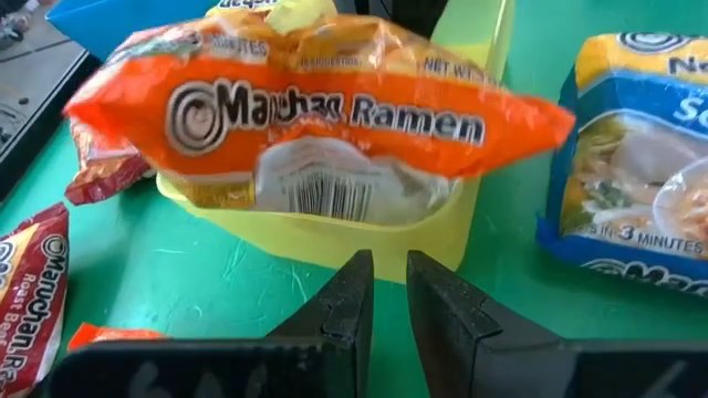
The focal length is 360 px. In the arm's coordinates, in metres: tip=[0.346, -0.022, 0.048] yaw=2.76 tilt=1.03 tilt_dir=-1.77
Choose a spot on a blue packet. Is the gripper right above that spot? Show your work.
Blue packet: at (623, 227)
Spot straight below the gripper: (418, 321)
Error right in the picture ~ 0.075 m
Error up in the picture ~ 0.013 m
Picture right, in the arm's axes = (cos(yaw), sin(yaw)) = (cos(2.76), sin(2.76)) = (-0.928, 0.372)
Picture up, in the arm's axes = (-sin(yaw), cos(yaw)) = (-0.372, -0.928)
Move = error right * picture right + error up * picture up = 0.075 * (-0.928, 0.372) + 0.013 * (-0.372, -0.928) = (-0.074, 0.016) m
Target = tip + move = (0.346, -0.022) + (-0.074, 0.016) = (0.272, -0.006) m
Length of the move = sqrt((-0.074)**2 + 0.016**2) = 0.076 m
Lined up (within 0.02 m)? 0.076 >= 0.02, so no
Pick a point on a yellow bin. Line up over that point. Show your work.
Yellow bin: at (313, 239)
Spot straight below the gripper: (418, 321)
Error right in the picture ~ -0.035 m
Error up in the picture ~ 0.027 m
Picture right, in the arm's axes = (cos(yaw), sin(yaw)) = (cos(2.76), sin(2.76)) = (-0.928, 0.372)
Picture up, in the arm's axes = (-sin(yaw), cos(yaw)) = (-0.372, -0.928)
Move = error right * picture right + error up * picture up = -0.035 * (-0.928, 0.372) + 0.027 * (-0.372, -0.928) = (0.022, -0.038) m
Target = tip + move = (0.346, -0.022) + (0.022, -0.038) = (0.368, -0.060) m
Length of the move = sqrt(0.022**2 + (-0.038)**2) = 0.044 m
Lined up to begin with (within 0.02 m)? 0.044 >= 0.02, so no
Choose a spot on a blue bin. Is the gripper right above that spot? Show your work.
Blue bin: at (96, 22)
Spot straight below the gripper: (418, 321)
Error right in the picture ~ -0.273 m
Error up in the picture ~ 0.302 m
Picture right, in the arm's axes = (cos(yaw), sin(yaw)) = (cos(2.76), sin(2.76)) = (-0.928, 0.372)
Picture up, in the arm's axes = (-sin(yaw), cos(yaw)) = (-0.372, -0.928)
Move = error right * picture right + error up * picture up = -0.273 * (-0.928, 0.372) + 0.302 * (-0.372, -0.928) = (0.141, -0.382) m
Target = tip + move = (0.346, -0.022) + (0.141, -0.382) = (0.487, -0.404) m
Length of the move = sqrt(0.141**2 + (-0.382)**2) = 0.407 m
Lined up (within 0.02 m)? 0.407 >= 0.02, so no
